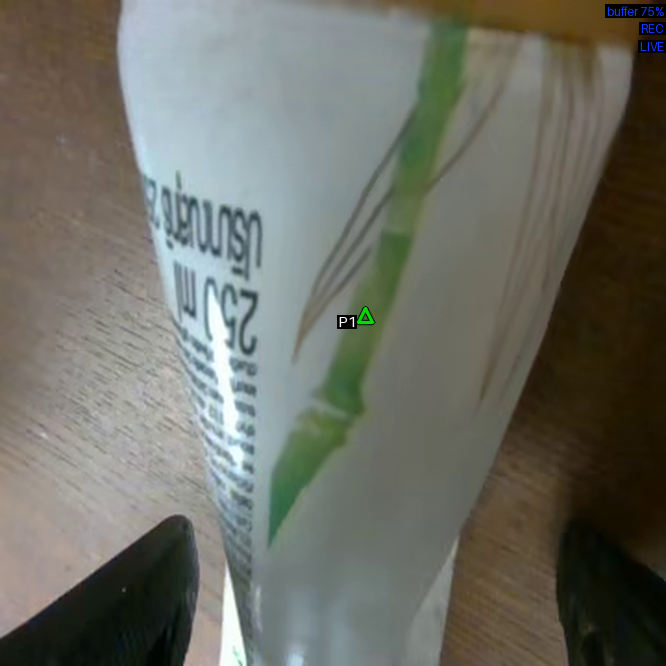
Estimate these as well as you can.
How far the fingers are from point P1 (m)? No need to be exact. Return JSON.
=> {"estimate_m": 0.05}
